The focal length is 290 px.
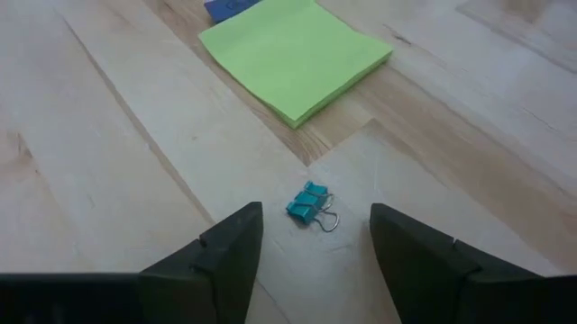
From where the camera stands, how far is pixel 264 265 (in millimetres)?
103

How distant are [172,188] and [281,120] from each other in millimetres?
56

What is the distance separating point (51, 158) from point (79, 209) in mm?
29

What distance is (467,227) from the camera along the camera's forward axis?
0.373ft

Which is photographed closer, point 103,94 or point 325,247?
point 325,247

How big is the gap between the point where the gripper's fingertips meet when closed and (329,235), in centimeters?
0.9

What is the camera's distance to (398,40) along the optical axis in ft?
0.56

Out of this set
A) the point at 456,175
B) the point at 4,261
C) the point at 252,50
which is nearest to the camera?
the point at 4,261

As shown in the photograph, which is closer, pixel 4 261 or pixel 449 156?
pixel 4 261

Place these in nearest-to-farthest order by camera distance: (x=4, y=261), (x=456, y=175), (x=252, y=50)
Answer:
(x=4, y=261), (x=456, y=175), (x=252, y=50)

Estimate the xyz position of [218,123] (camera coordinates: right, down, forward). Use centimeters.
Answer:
(-3.3, -1.9, 13.3)

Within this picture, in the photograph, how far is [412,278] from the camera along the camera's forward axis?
7.7 cm

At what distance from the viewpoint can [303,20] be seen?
0.540 ft

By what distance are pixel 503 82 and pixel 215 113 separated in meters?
0.15

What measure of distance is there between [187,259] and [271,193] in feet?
0.18

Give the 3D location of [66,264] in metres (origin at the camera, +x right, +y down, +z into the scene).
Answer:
(-0.078, 0.034, 0.100)

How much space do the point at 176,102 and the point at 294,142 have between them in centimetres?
6.0

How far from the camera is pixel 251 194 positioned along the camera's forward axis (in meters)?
0.12

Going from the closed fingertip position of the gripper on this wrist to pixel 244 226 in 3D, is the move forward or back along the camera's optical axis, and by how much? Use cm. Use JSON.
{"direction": "back", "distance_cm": 2.7}

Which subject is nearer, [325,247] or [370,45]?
[325,247]

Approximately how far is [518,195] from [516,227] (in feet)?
0.05

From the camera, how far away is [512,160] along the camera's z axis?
131 millimetres

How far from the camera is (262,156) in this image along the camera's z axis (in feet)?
0.41

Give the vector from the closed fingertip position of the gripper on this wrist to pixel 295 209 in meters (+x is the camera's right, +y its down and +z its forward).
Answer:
(-0.009, -0.002, 0.002)

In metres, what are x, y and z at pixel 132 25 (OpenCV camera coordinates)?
(-0.090, -0.079, 0.164)

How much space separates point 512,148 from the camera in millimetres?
134

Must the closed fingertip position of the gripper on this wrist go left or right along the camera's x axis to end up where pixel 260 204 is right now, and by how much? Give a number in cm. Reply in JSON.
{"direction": "left", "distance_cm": 2.2}
